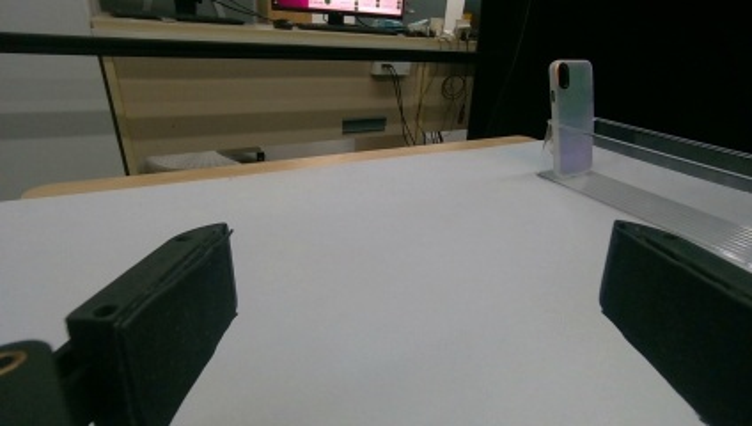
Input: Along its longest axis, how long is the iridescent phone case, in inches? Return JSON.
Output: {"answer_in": 5.7}
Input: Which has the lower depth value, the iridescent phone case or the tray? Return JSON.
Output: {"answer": "tray"}
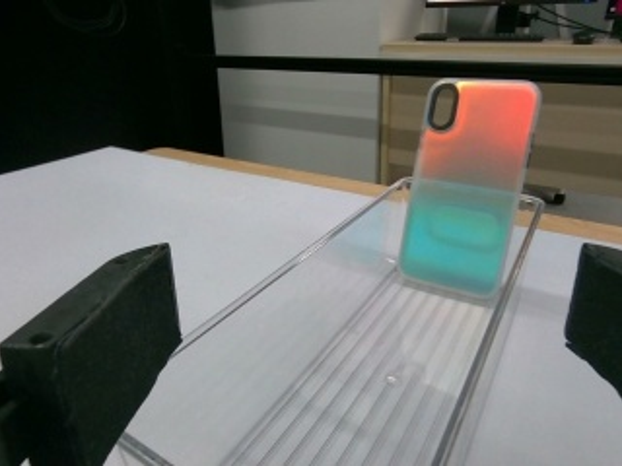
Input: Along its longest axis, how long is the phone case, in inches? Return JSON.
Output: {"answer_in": 5.8}
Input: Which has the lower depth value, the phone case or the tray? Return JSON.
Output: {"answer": "tray"}
